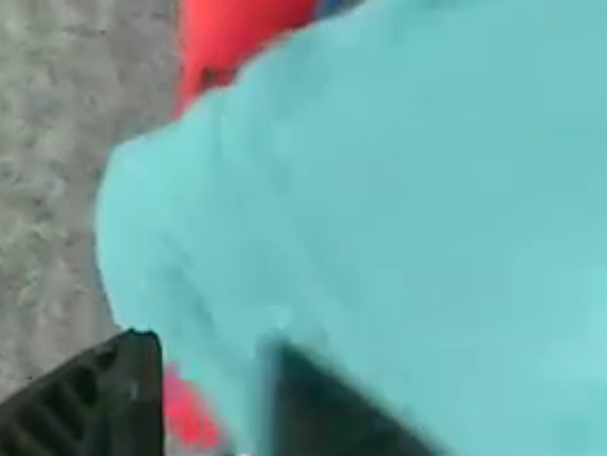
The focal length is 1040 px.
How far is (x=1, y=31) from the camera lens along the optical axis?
0.782 ft

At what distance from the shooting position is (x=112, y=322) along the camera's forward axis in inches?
10.31

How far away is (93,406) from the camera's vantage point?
0.380ft

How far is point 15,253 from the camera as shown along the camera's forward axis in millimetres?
252

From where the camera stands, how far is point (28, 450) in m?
0.106

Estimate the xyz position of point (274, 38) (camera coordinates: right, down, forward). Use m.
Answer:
(-0.006, -0.040, 0.219)

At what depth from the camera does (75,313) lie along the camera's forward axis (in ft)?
0.851

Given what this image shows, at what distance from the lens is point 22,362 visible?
0.260 metres

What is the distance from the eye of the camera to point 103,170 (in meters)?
0.252

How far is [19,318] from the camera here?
0.843ft
